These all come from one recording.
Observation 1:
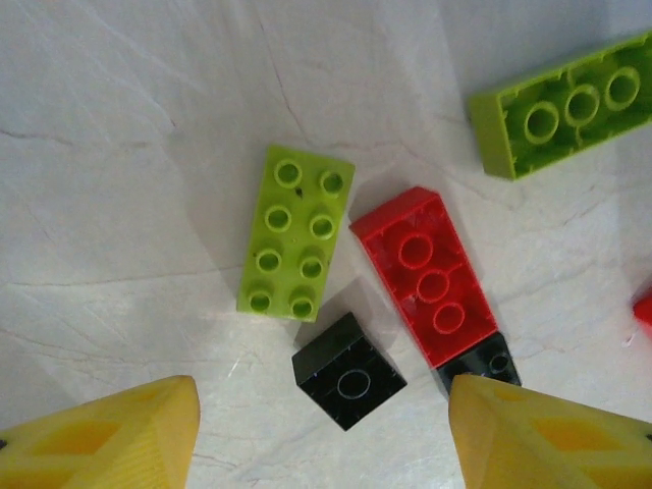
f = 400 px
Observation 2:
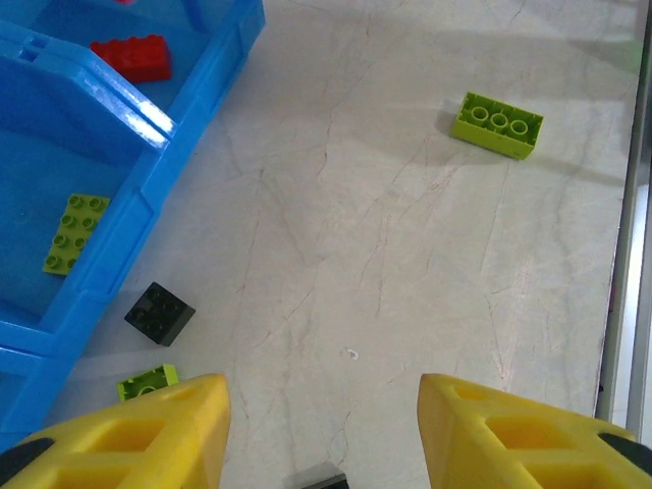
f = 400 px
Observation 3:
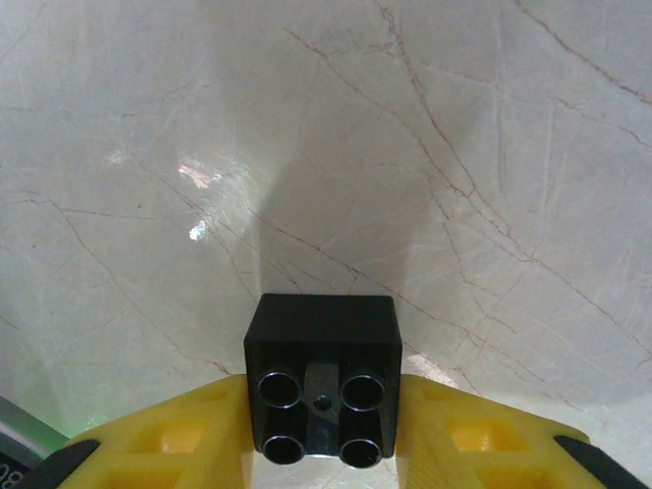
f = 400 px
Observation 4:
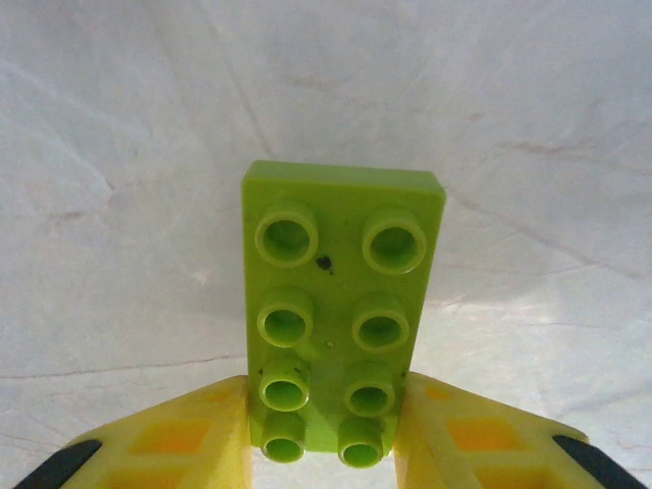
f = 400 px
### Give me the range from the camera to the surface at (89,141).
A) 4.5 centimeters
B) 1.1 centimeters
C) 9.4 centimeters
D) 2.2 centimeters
C) 9.4 centimeters

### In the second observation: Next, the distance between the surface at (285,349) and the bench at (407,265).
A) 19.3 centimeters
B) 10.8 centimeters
B) 10.8 centimeters

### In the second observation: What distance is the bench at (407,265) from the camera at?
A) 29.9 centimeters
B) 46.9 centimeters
A) 29.9 centimeters

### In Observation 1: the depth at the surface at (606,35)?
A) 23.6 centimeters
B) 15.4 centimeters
B) 15.4 centimeters

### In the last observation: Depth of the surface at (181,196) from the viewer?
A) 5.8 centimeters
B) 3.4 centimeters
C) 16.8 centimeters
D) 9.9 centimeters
D) 9.9 centimeters

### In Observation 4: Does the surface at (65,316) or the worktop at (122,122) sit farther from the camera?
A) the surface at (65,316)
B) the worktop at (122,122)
A) the surface at (65,316)

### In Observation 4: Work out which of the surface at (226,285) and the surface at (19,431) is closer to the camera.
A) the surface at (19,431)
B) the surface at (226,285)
B) the surface at (226,285)

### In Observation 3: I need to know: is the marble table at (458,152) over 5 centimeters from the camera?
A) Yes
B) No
A) Yes

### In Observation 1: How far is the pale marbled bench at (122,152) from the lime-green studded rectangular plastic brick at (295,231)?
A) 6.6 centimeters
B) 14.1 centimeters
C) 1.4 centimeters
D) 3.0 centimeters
A) 6.6 centimeters

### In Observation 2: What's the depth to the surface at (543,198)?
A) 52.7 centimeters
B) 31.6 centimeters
B) 31.6 centimeters

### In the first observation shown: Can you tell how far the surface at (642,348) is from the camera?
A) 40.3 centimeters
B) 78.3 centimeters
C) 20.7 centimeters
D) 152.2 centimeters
C) 20.7 centimeters

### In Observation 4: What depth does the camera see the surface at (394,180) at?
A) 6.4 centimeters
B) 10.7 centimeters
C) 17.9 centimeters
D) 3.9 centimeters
A) 6.4 centimeters

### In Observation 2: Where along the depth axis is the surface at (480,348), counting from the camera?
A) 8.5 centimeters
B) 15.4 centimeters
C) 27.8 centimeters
C) 27.8 centimeters

